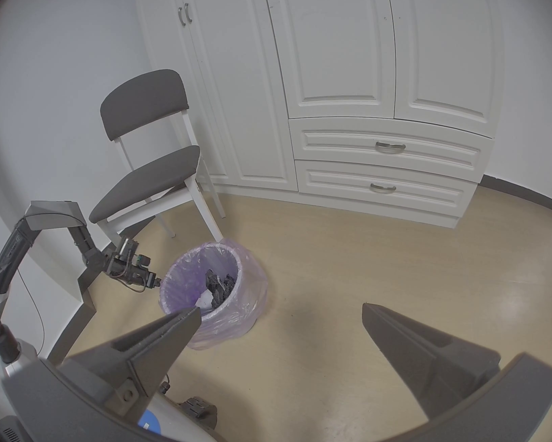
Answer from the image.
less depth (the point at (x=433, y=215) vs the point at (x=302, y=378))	point at (x=302, y=378)
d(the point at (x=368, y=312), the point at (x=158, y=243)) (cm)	112.9
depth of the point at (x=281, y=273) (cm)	65.4
